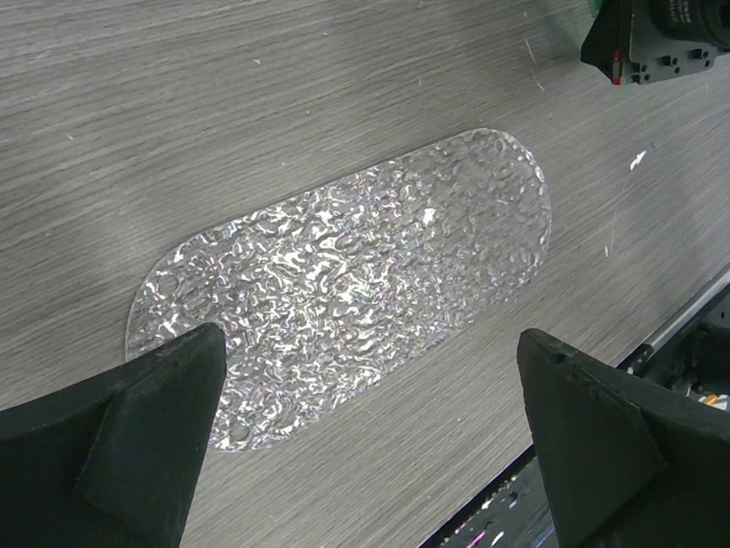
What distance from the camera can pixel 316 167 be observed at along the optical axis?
27.2 centimetres

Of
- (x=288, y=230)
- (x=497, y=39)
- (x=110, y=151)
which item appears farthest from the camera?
(x=497, y=39)

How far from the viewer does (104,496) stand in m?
0.09

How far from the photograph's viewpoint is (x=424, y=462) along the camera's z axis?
314 millimetres

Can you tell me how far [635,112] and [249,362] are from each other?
15.06 inches

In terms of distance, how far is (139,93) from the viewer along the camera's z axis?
22.8 cm

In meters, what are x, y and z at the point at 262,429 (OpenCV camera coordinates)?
(-0.054, 0.082, 0.260)

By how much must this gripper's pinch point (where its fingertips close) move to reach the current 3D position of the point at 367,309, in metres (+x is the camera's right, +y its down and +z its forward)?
(0.000, 0.002, 0.140)

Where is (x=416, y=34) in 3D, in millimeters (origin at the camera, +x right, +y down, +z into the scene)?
(32, -148, 303)

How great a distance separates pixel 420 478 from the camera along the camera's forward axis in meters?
0.31

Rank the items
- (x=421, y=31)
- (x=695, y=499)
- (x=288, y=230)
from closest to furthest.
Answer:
(x=695, y=499) → (x=288, y=230) → (x=421, y=31)

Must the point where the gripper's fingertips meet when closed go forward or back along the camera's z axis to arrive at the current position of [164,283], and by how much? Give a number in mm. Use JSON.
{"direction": "forward", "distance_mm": 86}

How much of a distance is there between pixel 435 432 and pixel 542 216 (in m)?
0.17

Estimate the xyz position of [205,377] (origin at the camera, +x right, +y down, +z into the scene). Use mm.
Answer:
(-42, 28, 132)

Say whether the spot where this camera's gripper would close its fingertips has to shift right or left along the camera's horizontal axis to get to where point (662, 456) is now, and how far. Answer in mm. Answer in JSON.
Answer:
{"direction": "right", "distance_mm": 43}

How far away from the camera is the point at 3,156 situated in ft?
0.67

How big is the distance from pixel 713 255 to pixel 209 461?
50.9cm

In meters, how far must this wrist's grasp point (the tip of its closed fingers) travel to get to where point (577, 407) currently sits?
0.06

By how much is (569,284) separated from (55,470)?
370mm

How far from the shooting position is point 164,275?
235 millimetres

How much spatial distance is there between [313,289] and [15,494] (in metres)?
0.21

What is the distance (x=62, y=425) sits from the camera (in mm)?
75

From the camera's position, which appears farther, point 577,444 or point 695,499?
point 577,444

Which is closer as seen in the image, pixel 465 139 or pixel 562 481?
pixel 562 481

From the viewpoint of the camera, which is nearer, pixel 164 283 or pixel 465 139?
pixel 164 283

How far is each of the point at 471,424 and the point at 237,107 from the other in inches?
9.65

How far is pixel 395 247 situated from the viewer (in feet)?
0.98
